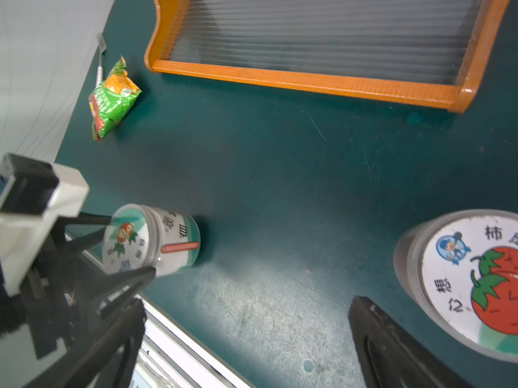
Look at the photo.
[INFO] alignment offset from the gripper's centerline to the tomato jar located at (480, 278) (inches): 6.0 to the right / 0.9 down
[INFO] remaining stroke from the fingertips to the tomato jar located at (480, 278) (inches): 1.6
